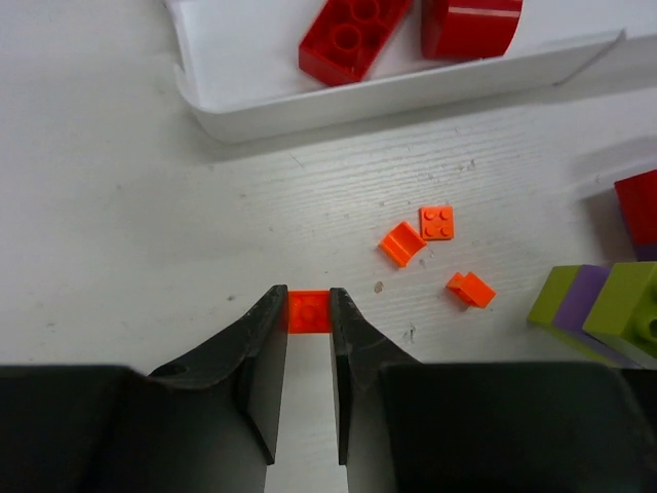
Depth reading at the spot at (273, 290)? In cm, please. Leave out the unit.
14.0

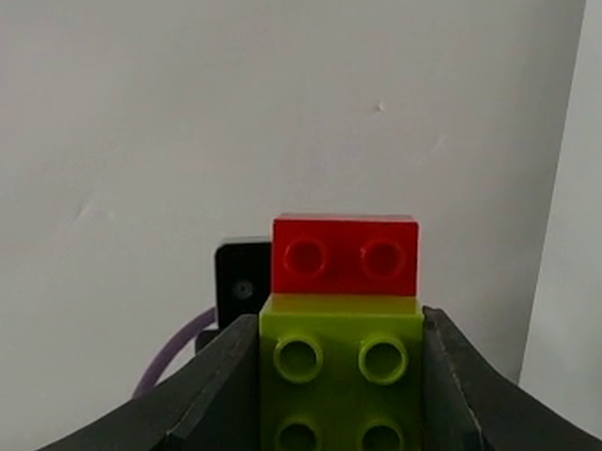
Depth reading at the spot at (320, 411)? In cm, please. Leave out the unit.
13.2

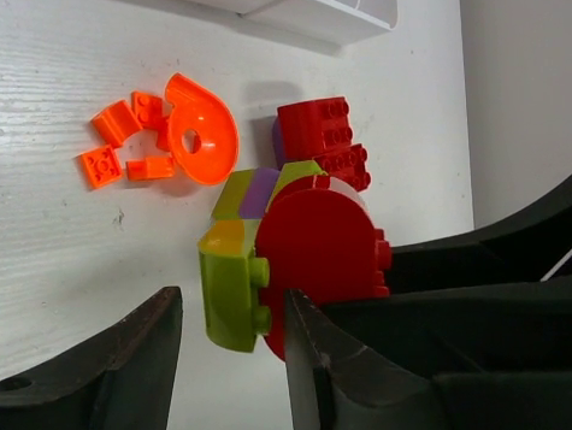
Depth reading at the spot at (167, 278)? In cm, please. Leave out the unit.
23.6

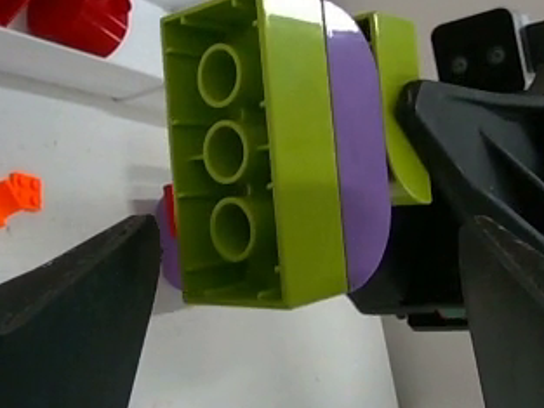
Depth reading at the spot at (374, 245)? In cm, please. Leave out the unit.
15.3

